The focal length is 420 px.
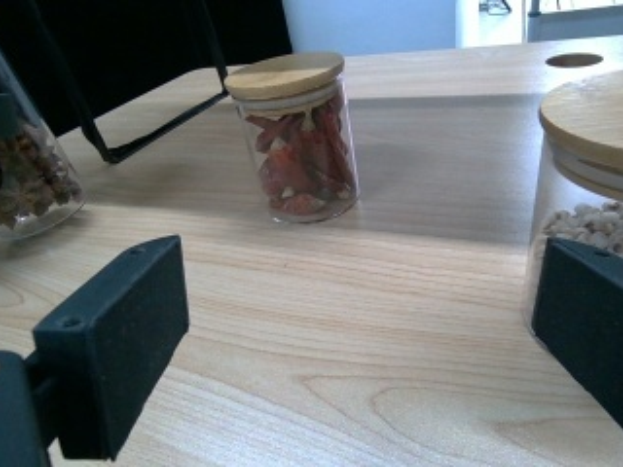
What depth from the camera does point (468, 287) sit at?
0.193 metres

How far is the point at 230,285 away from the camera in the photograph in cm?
22.8

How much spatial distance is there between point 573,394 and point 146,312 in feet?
0.463

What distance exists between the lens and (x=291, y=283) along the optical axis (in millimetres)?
219

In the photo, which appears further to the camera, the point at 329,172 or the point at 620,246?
the point at 329,172

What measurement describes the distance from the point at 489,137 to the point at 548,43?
28.5 centimetres

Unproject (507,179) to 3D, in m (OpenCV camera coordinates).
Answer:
(0.124, -0.034, 0.264)

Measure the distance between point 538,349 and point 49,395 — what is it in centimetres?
15.9

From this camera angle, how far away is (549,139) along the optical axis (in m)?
0.122

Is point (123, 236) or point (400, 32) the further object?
point (400, 32)

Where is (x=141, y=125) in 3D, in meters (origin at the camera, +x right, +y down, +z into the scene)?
(-0.204, -0.130, 0.512)

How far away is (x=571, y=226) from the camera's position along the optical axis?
0.125 m

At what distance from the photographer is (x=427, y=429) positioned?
5.56 inches

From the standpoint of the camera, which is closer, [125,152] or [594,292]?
[594,292]

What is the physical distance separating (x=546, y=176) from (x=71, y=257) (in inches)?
11.09

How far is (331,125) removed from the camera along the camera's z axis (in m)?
0.241

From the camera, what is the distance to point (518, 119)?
0.336 metres
